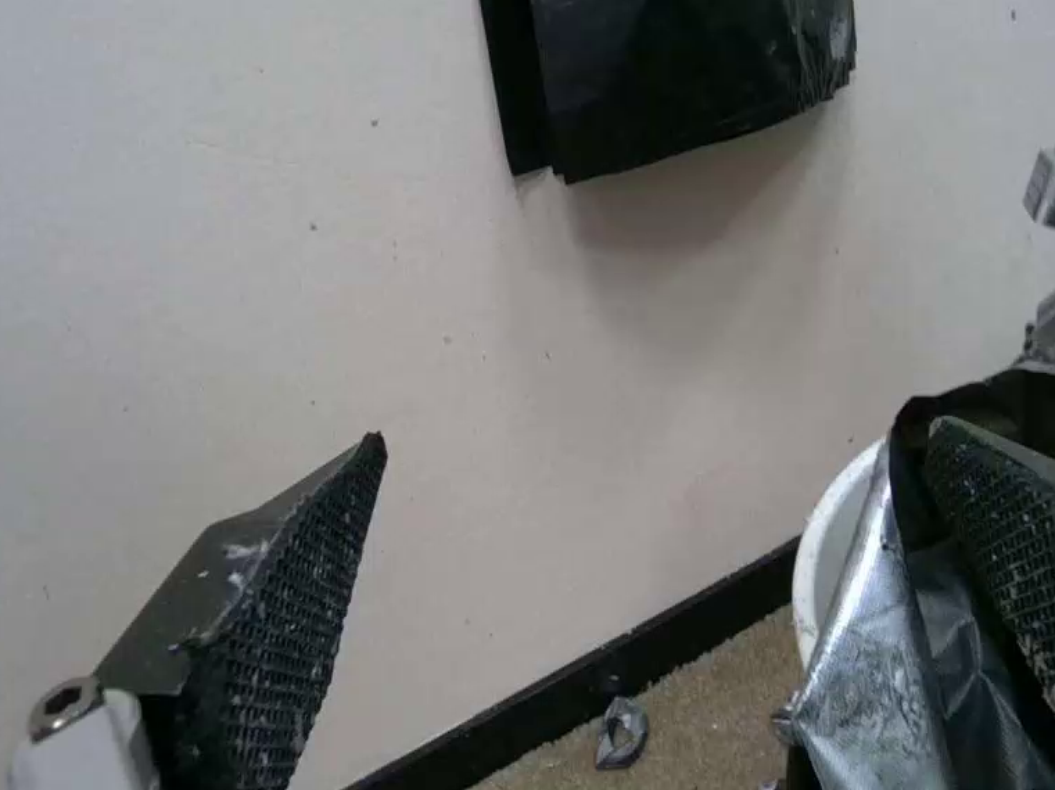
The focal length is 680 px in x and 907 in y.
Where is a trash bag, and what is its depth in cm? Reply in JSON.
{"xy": [666, 18], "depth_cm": 46.8}
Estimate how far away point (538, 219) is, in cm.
55.4
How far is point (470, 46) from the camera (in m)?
0.51
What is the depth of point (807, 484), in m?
0.71
